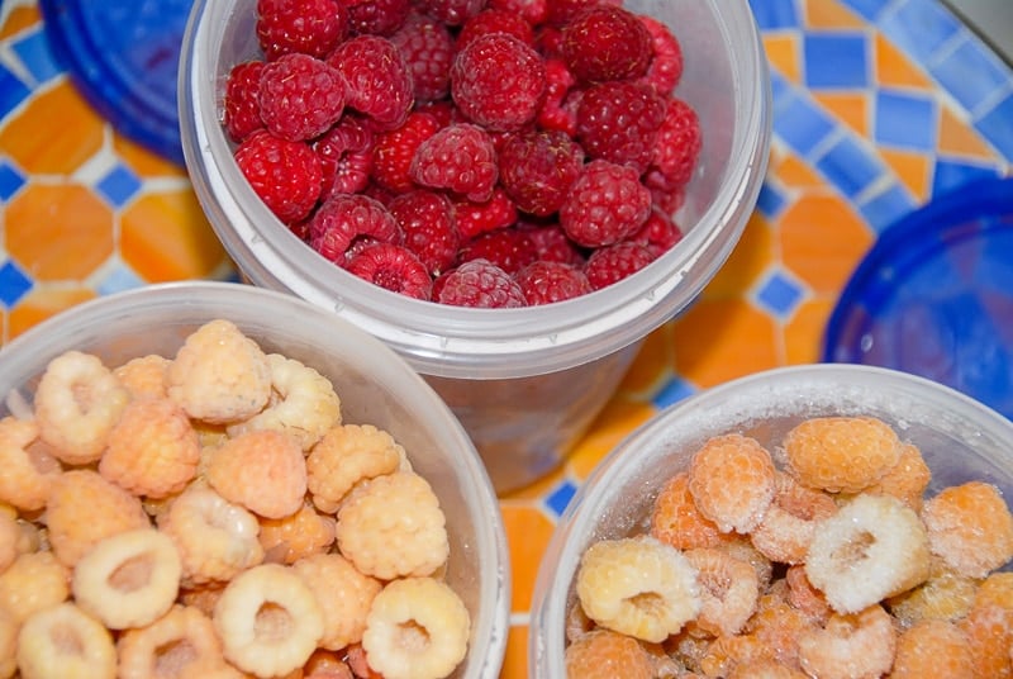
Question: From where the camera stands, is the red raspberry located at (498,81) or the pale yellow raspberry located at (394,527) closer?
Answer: The pale yellow raspberry.

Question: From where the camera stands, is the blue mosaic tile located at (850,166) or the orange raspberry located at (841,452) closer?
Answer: The orange raspberry.

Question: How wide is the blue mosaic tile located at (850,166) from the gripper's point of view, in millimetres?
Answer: 15 mm.

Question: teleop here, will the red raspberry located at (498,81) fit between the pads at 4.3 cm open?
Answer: Yes.

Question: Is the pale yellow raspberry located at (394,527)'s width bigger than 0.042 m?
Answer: No.

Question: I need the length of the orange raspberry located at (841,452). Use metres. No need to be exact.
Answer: 0.02 m.

